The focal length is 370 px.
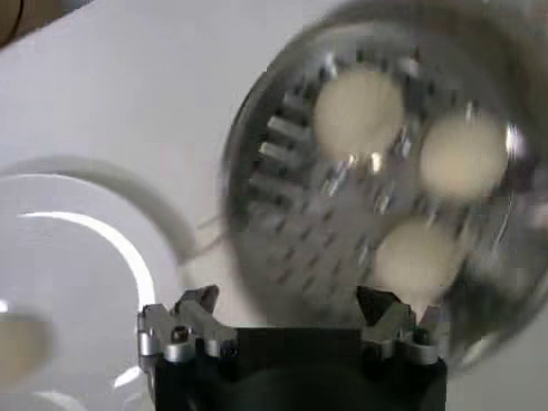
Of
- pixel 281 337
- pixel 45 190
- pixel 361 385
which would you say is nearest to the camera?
pixel 361 385

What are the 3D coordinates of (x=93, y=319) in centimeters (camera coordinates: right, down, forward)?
(-22.4, 14.1, 45.1)

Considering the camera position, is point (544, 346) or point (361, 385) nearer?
point (361, 385)

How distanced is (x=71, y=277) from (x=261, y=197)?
281mm

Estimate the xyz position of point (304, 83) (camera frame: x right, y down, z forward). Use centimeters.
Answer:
(2.5, -10.0, 30.5)

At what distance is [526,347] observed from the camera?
0.48 metres

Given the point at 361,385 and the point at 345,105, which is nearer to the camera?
the point at 361,385

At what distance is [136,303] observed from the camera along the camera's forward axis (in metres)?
0.45

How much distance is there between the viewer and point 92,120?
1.390 feet

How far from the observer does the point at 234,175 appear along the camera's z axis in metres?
0.29

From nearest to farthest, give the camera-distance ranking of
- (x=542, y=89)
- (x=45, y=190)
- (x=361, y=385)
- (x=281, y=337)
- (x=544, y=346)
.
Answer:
(x=361, y=385)
(x=281, y=337)
(x=542, y=89)
(x=45, y=190)
(x=544, y=346)

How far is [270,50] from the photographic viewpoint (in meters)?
0.44

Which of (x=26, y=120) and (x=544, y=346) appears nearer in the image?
(x=26, y=120)

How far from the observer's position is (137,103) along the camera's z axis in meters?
0.43

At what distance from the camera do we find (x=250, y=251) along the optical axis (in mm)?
317

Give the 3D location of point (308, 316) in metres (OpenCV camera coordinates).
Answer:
(0.031, 0.100, 0.331)

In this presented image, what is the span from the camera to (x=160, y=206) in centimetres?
44.9

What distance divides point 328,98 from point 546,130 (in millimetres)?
178

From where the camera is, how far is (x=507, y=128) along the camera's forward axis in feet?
1.06

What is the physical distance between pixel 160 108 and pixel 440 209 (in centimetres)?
32.2

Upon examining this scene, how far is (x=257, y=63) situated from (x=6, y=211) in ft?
1.10

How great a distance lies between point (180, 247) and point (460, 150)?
326 mm

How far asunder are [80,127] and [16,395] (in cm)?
33.7
